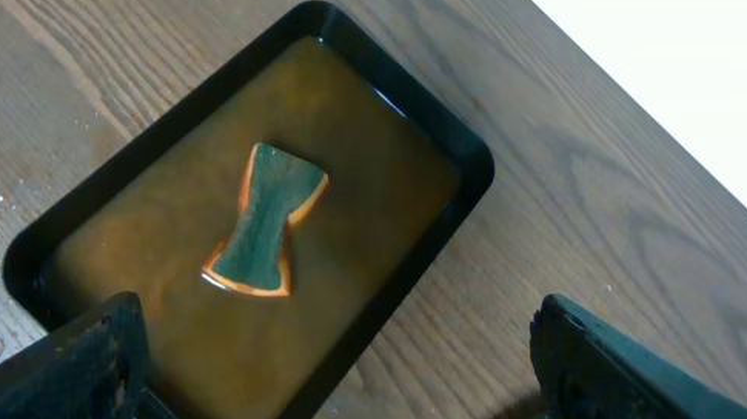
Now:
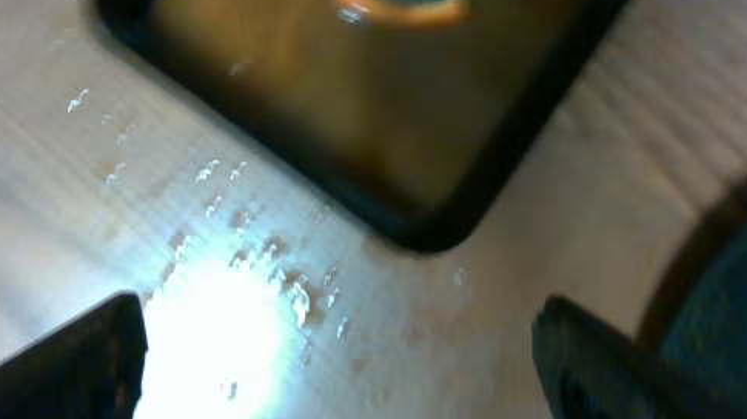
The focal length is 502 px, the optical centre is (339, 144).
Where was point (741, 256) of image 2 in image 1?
out of view
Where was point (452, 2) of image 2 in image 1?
[280, 290]
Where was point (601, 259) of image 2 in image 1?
out of view
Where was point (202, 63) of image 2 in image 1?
[86, 303]
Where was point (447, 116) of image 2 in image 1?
[271, 368]
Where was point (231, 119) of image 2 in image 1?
hidden
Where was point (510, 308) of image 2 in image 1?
out of view
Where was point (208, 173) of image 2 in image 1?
hidden
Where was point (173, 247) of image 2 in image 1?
out of view
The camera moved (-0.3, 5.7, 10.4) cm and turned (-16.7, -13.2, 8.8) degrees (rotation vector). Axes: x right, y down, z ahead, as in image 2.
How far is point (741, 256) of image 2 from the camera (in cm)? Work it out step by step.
In image 1: out of view, so can't triangulate
Estimated depth ≈ 22.9 cm
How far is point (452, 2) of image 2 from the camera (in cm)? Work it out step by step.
In image 1: (280, 290)
Lens distortion: small
Corrected for the turn = (280, 290) rotated by (16.7, 13.2, -8.8) degrees = (408, 138)
Shift in y = 138 - 2 = 136 px
Pixels from centre = 138 - 144 = -6 px
Depth = (focal length × move down - pixels from centre × move ahead) / shift = (502 × 5.7 - (-6) × 10.4) / 136 = (2861.4 - (-62.4)) / 136 = 2923.8 / 136 = 21.5 cm
